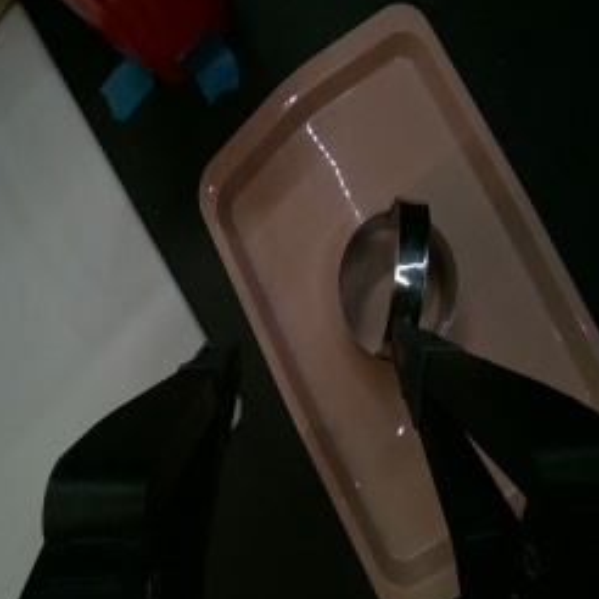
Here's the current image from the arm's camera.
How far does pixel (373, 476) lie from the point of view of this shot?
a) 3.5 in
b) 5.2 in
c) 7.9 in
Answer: c
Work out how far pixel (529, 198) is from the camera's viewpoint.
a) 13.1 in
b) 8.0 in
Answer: b
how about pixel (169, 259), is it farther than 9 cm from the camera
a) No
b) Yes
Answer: b
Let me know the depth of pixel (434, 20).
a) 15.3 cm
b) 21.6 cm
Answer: b
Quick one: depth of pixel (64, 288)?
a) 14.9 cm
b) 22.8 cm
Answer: b
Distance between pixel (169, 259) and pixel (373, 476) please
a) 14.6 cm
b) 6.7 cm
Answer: a
